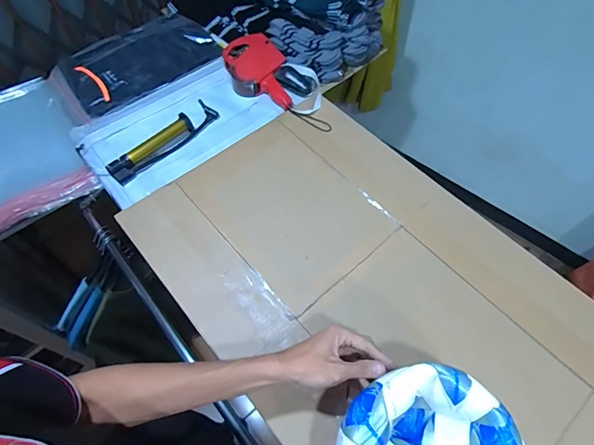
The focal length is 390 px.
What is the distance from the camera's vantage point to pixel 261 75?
0.87m

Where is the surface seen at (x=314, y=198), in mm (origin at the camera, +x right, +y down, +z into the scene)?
(33, -45, 736)

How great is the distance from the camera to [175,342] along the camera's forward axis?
0.75 metres

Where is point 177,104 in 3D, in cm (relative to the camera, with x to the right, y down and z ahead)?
(-26.6, -26.3, 86.0)

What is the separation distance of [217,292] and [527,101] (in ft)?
5.23

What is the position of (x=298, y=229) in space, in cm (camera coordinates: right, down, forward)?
(0.3, 1.2, 70.4)

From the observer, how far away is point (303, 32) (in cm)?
105.3

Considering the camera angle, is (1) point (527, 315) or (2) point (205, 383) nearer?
(2) point (205, 383)

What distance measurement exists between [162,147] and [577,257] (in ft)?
5.62

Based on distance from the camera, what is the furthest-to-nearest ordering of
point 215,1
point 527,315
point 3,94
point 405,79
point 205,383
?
point 405,79, point 215,1, point 3,94, point 527,315, point 205,383

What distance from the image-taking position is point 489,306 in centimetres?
62.5

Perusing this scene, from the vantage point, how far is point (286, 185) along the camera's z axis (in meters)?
0.75

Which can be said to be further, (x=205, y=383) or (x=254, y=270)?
(x=254, y=270)

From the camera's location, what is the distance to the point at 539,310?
0.61 metres

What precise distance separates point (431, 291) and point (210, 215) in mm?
409

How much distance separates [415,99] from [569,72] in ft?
1.99

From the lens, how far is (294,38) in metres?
1.05

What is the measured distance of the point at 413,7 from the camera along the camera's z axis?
1645 mm

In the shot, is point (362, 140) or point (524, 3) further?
point (524, 3)

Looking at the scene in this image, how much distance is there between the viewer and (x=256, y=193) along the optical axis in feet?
2.40

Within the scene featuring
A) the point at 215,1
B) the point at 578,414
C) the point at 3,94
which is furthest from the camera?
the point at 215,1

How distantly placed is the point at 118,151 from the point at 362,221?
0.49m

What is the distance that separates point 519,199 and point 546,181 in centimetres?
12.5
